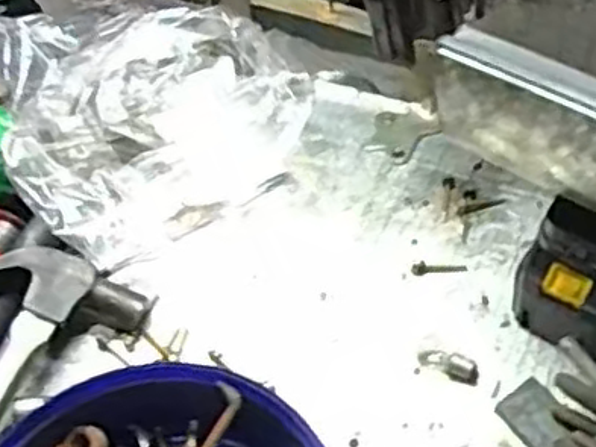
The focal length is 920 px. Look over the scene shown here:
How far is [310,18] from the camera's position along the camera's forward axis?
2.745ft

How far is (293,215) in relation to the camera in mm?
780

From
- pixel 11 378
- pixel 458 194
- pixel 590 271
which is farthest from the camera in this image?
pixel 458 194

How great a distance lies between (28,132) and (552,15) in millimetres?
411

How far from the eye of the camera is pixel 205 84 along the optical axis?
85.0 centimetres

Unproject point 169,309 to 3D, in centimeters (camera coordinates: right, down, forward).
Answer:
(-10.0, 6.7, 72.8)

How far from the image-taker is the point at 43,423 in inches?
23.33

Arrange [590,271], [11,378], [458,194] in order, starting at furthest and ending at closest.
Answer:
1. [458,194]
2. [11,378]
3. [590,271]

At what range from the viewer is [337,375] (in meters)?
0.68

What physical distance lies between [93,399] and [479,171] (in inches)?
14.81

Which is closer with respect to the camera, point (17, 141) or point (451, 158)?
point (17, 141)

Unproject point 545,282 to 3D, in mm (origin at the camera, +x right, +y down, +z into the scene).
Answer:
(169, 40, 621)

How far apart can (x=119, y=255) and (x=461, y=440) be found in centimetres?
29.6

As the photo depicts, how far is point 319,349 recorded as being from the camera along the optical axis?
2.269 ft

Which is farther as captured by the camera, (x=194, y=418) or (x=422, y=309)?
(x=422, y=309)

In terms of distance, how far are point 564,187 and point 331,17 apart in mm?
330

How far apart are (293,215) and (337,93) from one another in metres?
0.14

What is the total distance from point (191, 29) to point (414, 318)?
0.32 m

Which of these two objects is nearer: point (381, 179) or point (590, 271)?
point (590, 271)

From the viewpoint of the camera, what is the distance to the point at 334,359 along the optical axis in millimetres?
685

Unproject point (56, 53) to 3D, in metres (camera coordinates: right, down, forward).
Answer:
(-0.209, -0.148, 0.819)

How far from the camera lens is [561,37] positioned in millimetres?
704

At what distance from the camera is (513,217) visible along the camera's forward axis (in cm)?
74.9
